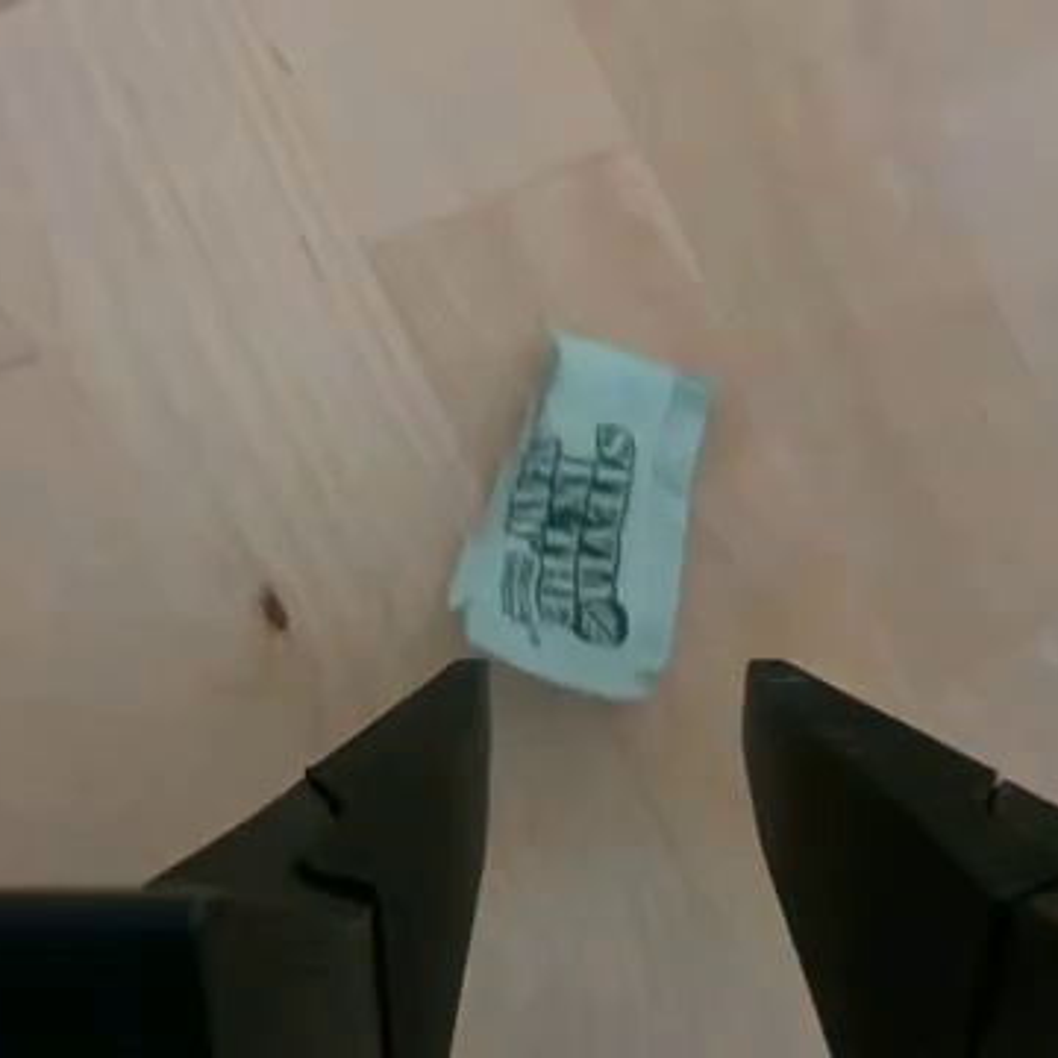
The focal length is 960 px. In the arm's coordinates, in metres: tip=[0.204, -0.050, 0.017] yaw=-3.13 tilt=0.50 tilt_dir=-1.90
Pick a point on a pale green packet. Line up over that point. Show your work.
Pale green packet: pixel (565, 583)
Where the gripper would land: (556, 685)
Error right in the picture ≈ 0.001 m
Error up in the picture ≈ 0.015 m
Picture right, in the arm's axes = (cos(yaw), sin(yaw)) = (cos(-3.13), sin(-3.13)) = (-1.000, -0.012)
Picture up, in the arm's axes = (-sin(yaw), cos(yaw)) = (0.012, -1.000)
Move = error right · picture right + error up · picture up = 0.001 · (-1.000, -0.012) + 0.015 · (0.012, -1.000) = (-0.001, -0.015) m
New position = tip + move = (0.204, -0.050) + (-0.001, -0.015) = (0.203, -0.065) m
Distance to move = √((-0.001)² + (-0.015)²) = 0.015 m
Lined up already (within 0.02 m)? 0.015 < 0.02, so yes
